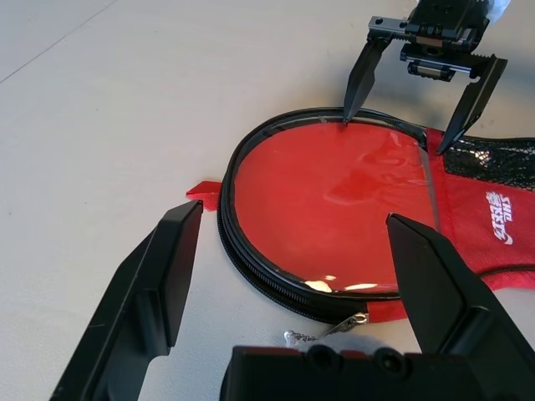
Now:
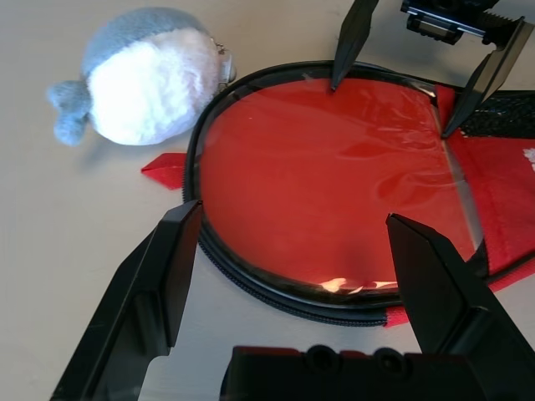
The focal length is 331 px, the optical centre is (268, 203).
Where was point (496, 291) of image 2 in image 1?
hidden
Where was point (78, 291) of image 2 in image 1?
hidden
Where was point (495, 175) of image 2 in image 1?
[461, 211]
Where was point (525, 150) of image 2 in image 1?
[487, 193]
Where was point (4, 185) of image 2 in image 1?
[77, 187]
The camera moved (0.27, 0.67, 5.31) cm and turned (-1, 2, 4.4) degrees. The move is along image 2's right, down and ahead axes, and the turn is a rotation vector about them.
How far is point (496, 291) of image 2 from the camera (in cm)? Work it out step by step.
In image 1: hidden, so can't triangulate
Estimated depth: about 16.2 cm
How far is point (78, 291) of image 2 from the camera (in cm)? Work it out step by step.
In image 1: hidden, so can't triangulate
Estimated depth: about 16.7 cm
